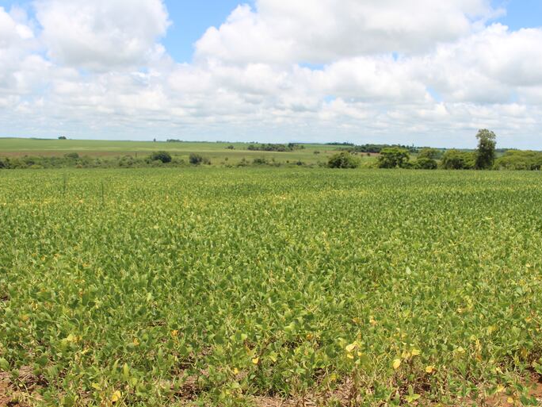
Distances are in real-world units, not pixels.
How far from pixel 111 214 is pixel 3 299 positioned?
850 cm

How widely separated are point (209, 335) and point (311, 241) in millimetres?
5244

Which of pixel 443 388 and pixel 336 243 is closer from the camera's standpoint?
pixel 443 388

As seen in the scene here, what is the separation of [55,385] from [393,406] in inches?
138

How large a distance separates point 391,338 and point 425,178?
38.3m

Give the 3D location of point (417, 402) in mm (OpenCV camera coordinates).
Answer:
(1475, 2007, 4472)

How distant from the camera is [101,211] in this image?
54.8ft

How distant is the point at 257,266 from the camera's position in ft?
25.2

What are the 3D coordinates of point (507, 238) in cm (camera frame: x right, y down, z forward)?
(571, 84, 1069)

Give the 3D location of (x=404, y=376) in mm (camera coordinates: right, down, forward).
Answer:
(1431, 1853, 4754)

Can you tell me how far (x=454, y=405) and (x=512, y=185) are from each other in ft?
109

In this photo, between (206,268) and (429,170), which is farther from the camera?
(429,170)

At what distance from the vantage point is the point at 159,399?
4170mm

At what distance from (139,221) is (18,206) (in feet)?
26.5

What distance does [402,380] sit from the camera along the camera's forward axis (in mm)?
4738

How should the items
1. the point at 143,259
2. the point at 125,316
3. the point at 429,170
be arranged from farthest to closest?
the point at 429,170 > the point at 143,259 > the point at 125,316

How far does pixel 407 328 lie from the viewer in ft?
16.7

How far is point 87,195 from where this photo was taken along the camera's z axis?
23.6 m

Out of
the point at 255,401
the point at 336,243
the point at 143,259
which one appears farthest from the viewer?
the point at 336,243

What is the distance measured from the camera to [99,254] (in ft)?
29.0

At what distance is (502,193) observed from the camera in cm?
2350

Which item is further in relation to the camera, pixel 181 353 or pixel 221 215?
pixel 221 215

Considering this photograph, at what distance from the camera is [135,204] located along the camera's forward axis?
19.4m
